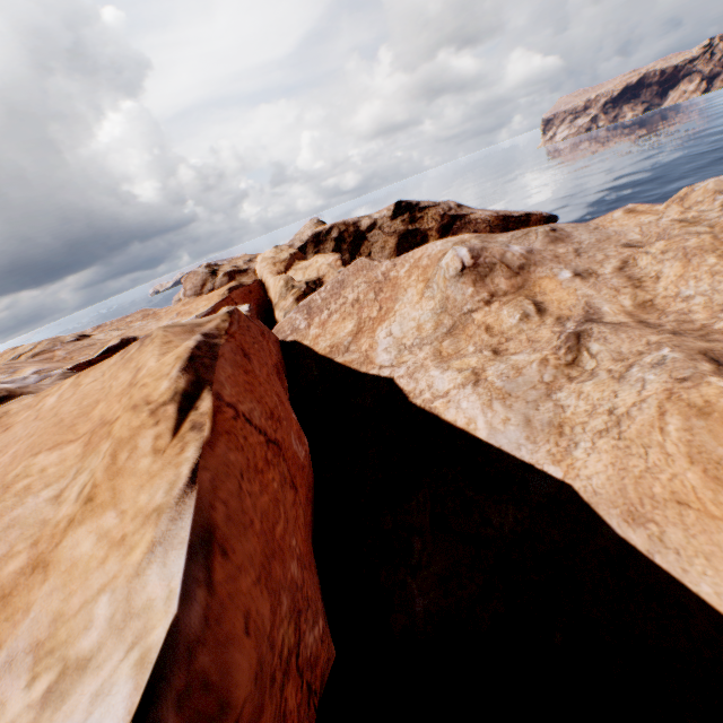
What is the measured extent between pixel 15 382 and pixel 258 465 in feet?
91.6

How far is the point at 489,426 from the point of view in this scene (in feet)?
43.1

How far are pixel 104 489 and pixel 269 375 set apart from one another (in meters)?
4.71

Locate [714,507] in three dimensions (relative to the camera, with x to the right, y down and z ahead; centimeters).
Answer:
(816, 338, 836)

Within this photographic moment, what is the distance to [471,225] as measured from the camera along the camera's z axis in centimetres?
4828

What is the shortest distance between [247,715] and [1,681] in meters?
2.08

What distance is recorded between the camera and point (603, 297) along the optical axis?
1557 cm

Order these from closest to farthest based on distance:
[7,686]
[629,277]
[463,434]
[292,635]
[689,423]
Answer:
[7,686] → [292,635] → [689,423] → [463,434] → [629,277]

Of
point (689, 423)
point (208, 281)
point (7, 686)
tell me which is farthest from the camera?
point (208, 281)

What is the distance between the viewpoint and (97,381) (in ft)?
23.6

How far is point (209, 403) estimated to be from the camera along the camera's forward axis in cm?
524

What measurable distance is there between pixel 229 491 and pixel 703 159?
74.6 metres

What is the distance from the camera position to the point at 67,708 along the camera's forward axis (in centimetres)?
258

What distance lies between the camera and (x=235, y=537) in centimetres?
381

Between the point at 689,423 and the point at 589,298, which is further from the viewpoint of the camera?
the point at 589,298

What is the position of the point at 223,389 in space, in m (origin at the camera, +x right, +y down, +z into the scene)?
(-2.24, 0.45, 5.84)

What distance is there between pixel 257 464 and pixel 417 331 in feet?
51.2

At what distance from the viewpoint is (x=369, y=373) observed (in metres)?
20.0

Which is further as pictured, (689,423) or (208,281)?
(208,281)

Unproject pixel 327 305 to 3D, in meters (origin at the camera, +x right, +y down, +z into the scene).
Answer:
(-2.45, -3.97, 25.69)

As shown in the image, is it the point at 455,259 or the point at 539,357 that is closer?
the point at 539,357

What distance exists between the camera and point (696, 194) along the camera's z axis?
1695 cm

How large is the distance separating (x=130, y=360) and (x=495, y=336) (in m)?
14.5
